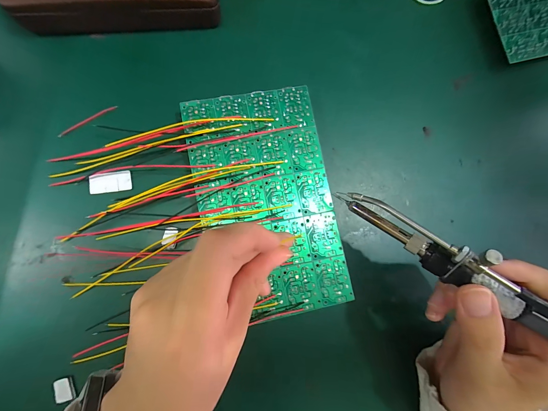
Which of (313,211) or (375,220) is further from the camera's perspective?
(313,211)

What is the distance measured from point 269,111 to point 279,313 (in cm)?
15.6

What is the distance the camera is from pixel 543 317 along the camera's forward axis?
12.4 cm

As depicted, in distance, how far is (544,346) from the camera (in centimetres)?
13.4

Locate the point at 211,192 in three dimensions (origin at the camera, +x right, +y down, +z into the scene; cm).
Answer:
(-4.7, -1.0, 19.0)

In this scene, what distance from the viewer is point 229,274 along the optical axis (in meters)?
0.10

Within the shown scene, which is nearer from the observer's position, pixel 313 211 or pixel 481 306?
pixel 481 306

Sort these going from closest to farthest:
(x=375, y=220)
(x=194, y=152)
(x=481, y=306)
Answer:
(x=481, y=306) → (x=375, y=220) → (x=194, y=152)

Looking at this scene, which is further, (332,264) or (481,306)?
(332,264)

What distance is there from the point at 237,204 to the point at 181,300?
10.0 centimetres

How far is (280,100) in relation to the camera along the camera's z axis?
202 mm

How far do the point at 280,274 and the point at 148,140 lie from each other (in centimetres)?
13.9

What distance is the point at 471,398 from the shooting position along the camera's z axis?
0.469 feet

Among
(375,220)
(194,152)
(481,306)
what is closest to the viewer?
(481,306)

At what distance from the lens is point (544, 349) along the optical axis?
13.3 cm

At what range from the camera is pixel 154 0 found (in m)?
0.18

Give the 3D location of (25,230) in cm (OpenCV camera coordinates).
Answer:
(-18.4, 1.9, 18.5)

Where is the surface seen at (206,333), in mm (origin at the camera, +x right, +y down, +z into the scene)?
(-27, 51, 100)

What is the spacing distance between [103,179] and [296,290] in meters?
0.17

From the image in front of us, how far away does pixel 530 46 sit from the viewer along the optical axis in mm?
230

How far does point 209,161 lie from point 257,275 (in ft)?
0.33

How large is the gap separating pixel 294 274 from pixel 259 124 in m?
0.12

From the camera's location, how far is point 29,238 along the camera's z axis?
18.5 cm
